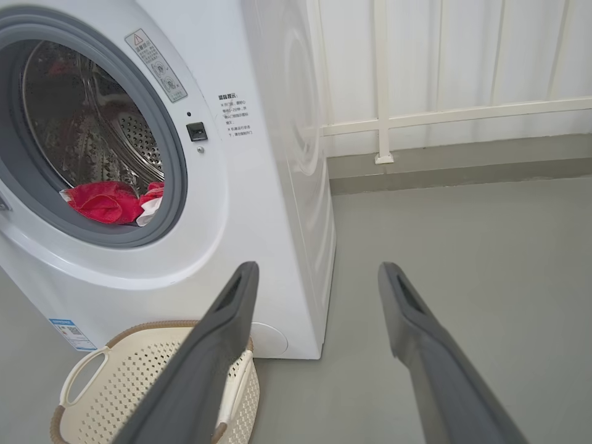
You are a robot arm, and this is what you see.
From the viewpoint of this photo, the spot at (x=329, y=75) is 48.4 inches away.
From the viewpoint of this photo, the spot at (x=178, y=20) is 13.0 inches away.
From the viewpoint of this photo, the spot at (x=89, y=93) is 30.5 inches away.
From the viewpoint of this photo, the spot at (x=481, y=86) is 44.8 inches away.
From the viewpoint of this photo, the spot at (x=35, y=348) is 31.7 inches away.
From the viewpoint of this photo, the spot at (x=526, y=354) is 20.8 inches away.
